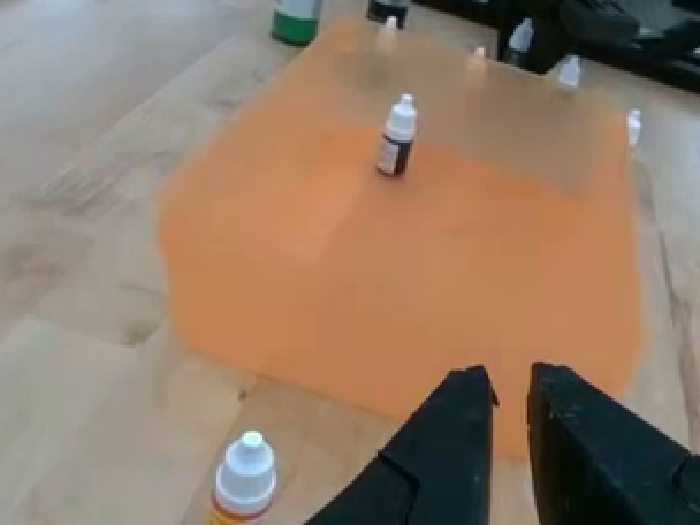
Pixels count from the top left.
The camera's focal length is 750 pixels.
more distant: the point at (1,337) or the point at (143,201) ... point at (143,201)
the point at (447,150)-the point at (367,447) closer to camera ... point at (367,447)
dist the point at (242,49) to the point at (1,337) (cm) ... 32.1
